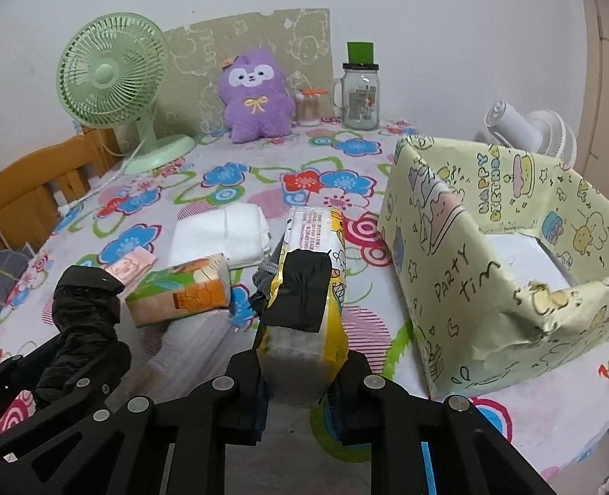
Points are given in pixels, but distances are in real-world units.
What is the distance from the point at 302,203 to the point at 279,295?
8.95 inches

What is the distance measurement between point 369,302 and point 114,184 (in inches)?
19.57

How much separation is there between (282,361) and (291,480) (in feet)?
0.304

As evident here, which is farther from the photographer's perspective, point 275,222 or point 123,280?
point 275,222

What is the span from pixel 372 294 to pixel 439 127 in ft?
2.240

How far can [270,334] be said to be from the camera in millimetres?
77

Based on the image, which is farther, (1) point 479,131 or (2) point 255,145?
(1) point 479,131

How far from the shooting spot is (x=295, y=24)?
474mm

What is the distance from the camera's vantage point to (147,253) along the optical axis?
0.248 m

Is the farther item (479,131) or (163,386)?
(479,131)

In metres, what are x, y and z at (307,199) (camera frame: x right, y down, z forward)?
(0.004, -0.054, 0.310)

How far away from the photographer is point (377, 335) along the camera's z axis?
0.566ft

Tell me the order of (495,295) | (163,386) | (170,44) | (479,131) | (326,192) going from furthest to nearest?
(479,131) → (170,44) → (326,192) → (163,386) → (495,295)

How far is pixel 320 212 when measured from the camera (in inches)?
4.61

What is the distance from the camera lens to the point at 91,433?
1.71 inches

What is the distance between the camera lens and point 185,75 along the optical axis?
1.668 feet

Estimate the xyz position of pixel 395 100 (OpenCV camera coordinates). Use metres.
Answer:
(0.234, -0.376, 0.613)

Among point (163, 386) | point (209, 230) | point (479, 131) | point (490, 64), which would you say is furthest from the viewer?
point (479, 131)

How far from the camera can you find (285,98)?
1.617 ft

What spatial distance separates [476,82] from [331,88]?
436 mm

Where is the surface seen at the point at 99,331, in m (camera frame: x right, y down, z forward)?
(-0.110, 0.044, 0.114)

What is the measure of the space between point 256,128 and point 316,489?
0.528 m

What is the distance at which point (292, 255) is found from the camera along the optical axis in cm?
9.8
